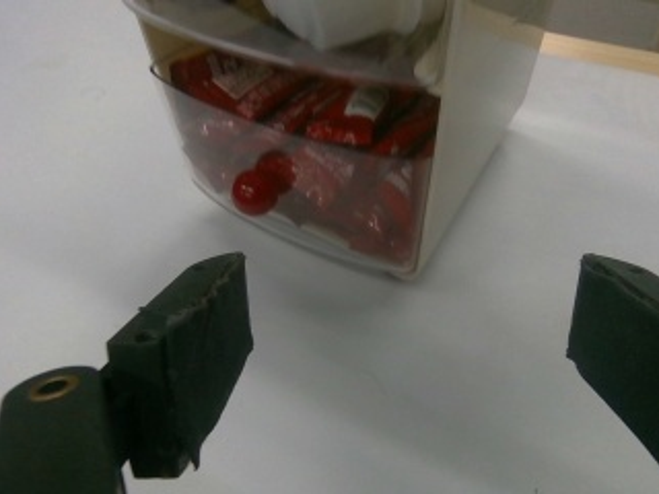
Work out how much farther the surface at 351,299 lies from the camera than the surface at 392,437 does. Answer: By about 4.0 centimeters.
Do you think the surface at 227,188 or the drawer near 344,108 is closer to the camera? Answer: It's the drawer near 344,108.
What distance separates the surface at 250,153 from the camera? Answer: 17.8 centimeters.
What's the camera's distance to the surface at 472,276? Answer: Looks like 20.5 centimeters.
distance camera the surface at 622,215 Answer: Close to 22.6 centimeters.
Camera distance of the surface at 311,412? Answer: 17.0 centimeters, roughly.
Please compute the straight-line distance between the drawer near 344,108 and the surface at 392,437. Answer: Approximately 12.1 centimeters.
